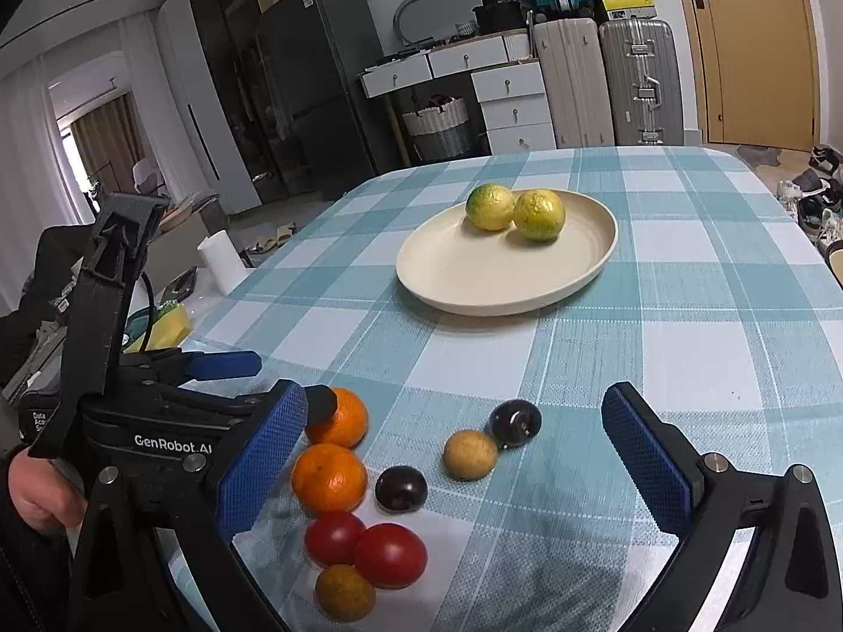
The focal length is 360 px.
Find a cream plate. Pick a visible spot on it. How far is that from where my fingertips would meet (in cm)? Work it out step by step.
Where the fingertips would meet: pixel (456, 385), depth ≈ 12.9 cm
Cream plate: pixel (462, 268), depth ≈ 35.4 cm
Forward = object depth - fingertip depth = 35.4 - 12.9 = 22.5 cm
Right of the fingertips ≈ 0.7 cm
Down from the fingertips ≈ -5.4 cm
Straight-line distance = sqrt(forward^2 + right^2 + down^2) = sqrt(22.5^2 + 0.7^2 + (-5.4)^2) = 23.1 cm
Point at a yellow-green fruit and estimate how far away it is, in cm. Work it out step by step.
Pixel: (491, 202)
Edge pixels: (486, 230), (493, 184)
Span in pixels = sqrt((493 - 486)^2 + (230 - 184)^2) = 47 px
Real span ≈ 5.1 cm
Depth = focal length * real span / span in pixels = 360 * 5.1 / 47 = 39.1 cm
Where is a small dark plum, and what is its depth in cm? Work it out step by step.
Pixel: (514, 424)
Edge pixels: (492, 437), (537, 407)
Span in pixels = sqrt((537 - 492)^2 + (437 - 407)^2) = 54 px
Real span ≈ 2.9 cm
Depth = focal length * real span / span in pixels = 360 * 2.9 / 54 = 19.3 cm
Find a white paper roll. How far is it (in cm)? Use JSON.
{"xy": [218, 253], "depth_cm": 67.2}
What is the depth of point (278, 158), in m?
2.748
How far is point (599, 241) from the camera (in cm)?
32.1
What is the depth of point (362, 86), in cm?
218.3
